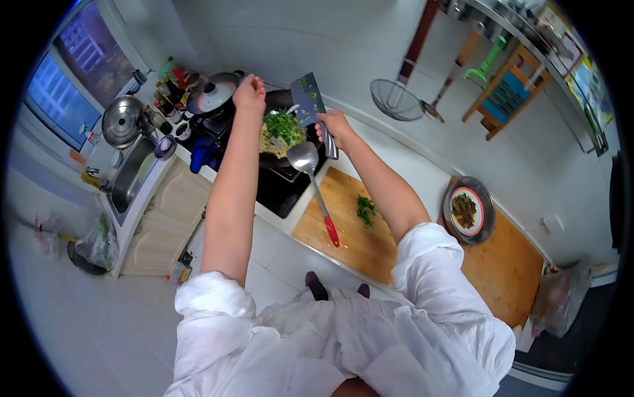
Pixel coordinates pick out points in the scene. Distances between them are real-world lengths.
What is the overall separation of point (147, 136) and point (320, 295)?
1.316 metres

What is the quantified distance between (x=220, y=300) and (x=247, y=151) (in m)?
0.231

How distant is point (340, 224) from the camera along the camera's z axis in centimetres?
70.6

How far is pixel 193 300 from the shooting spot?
0.177 m

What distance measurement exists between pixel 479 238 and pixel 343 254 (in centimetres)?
59.9

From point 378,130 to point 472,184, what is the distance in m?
0.482

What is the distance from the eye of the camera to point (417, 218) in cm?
30.6

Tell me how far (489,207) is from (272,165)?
938mm

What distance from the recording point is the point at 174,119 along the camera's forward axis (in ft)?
2.729

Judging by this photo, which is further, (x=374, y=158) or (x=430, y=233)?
(x=374, y=158)

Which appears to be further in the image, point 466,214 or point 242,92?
point 466,214

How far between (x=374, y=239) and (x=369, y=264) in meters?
0.088

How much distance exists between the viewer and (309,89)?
49.3 centimetres

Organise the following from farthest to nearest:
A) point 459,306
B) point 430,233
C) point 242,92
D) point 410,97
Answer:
point 410,97, point 242,92, point 430,233, point 459,306

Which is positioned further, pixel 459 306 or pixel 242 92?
pixel 242 92

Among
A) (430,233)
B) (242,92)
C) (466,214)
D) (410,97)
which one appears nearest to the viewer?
(430,233)

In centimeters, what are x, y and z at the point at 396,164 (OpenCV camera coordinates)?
(39.6, -18.6, 93.4)

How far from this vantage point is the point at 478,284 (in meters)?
0.621

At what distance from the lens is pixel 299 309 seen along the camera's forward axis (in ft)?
0.930

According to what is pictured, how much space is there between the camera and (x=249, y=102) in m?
0.333

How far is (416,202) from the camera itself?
0.318 metres

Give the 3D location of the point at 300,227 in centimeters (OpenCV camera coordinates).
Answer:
(-5.4, 8.9, 71.2)

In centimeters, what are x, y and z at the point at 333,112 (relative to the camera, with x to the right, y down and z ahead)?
(4.0, -20.7, 43.5)
